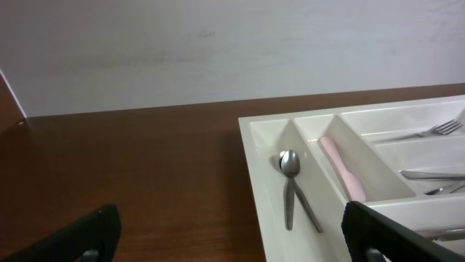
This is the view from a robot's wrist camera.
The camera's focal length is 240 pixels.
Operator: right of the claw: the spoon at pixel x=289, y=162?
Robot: Yes.
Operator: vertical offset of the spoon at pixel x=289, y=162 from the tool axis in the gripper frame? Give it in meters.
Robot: 0.128 down
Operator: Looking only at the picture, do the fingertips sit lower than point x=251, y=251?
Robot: No.
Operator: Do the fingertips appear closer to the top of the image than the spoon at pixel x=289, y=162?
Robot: No.
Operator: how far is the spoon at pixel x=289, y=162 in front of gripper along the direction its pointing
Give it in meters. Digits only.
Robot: 0.231
